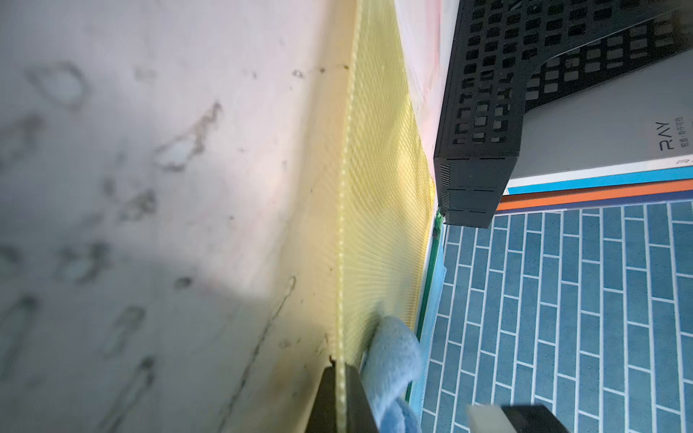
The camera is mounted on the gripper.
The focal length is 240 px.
Prompt: Does the camera see the spot at pixel (198, 171) at a greater distance than the spot at pixel (342, 368)?
Response: Nope

Prompt: In terms of distance to the camera, which is greater: the spot at pixel (446, 158) or the spot at pixel (471, 277)?
Response: The spot at pixel (471, 277) is more distant.

Prompt: Tell me the distance between the camera and the spot at pixel (597, 128). A rough figure will do.
Response: Close to 30 cm.

Prompt: Give me the direct distance from the spot at pixel (589, 271) to the spot at pixel (471, 277). A rough figure will do.
Response: The distance is about 27 cm.

Prompt: Determine the distance from the spot at pixel (597, 128) to the spot at pixel (88, 162). A rough figure will do.
Response: My estimate is 46 cm.

